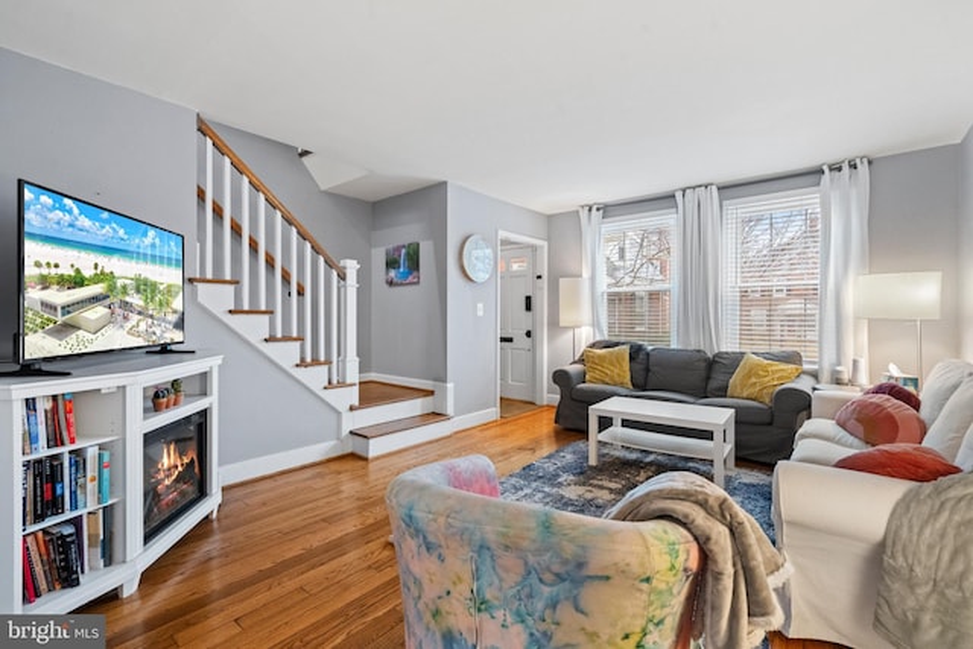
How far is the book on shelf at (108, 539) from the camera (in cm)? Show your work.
Endpoints: (107, 506), (107, 566)
True size ≈ 24.7 cm
Size in the image = 566 - 506 = 60 px
Focal length ≈ 440 px
Depth = focal length × true size / size in the image = 440 × 24.7 / 60 = 181.1 cm
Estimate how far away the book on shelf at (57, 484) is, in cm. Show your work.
Endpoints: (57, 454), (59, 514)
True size ≈ 22.0 cm
Size in the image = √((59 - 57)² + (514 - 454)²) = 60 px
Depth = focal length × true size / size in the image = 440 × 22.0 / 60 = 161.3 cm
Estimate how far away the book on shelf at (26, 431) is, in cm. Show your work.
Endpoints: (24, 401), (27, 455)
True size ≈ 18.7 cm
Size in the image = √((27 - 24)² + (455 - 401)²) = 54 px
Depth = focal length × true size / size in the image = 440 × 18.7 / 54 = 152.4 cm
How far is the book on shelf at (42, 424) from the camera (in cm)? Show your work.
Endpoints: (43, 396), (46, 450)
True size ≈ 19.5 cm
Size in the image = √((46 - 43)² + (450 - 396)²) = 54 px
Depth = focal length × true size / size in the image = 440 × 19.5 / 54 = 158.9 cm
